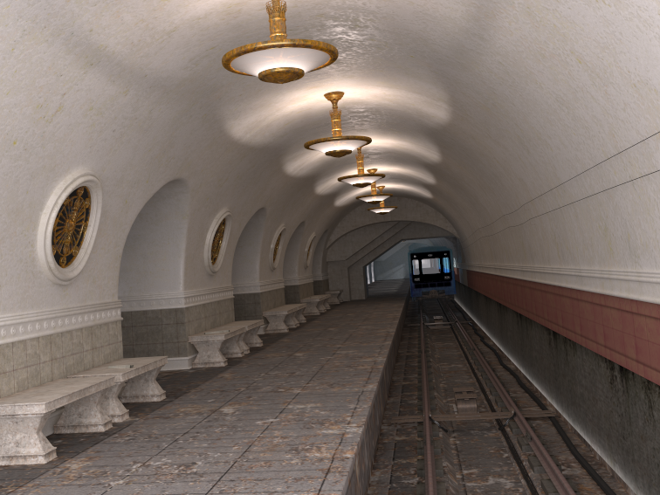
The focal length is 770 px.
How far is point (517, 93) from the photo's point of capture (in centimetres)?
793

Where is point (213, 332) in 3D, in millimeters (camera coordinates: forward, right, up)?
(12680, -1913, -1386)

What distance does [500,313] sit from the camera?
1999 cm

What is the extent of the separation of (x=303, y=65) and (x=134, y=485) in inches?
140

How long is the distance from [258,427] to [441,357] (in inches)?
552

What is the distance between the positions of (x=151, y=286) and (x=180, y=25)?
20.1ft

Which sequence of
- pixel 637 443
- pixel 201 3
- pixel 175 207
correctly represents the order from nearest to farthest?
pixel 201 3 < pixel 637 443 < pixel 175 207

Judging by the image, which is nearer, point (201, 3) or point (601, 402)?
point (201, 3)

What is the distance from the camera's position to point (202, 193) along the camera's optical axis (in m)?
12.1

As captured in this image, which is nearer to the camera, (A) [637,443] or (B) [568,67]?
(B) [568,67]

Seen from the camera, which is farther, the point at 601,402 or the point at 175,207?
the point at 175,207

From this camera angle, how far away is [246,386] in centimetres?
1000

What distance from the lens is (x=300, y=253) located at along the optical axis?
2451cm

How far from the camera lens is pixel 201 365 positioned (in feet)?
40.6

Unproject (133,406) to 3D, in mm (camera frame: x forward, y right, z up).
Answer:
(8991, -2293, -1848)

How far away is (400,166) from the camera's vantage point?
20152 mm

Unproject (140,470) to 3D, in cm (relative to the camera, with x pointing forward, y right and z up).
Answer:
(593, -145, -171)

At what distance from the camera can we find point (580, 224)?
8.64m

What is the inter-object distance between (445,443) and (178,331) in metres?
4.48

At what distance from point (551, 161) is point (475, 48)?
6.16 feet

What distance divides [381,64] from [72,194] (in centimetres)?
407

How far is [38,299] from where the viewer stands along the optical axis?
7576mm

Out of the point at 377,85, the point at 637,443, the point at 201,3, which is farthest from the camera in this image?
the point at 377,85
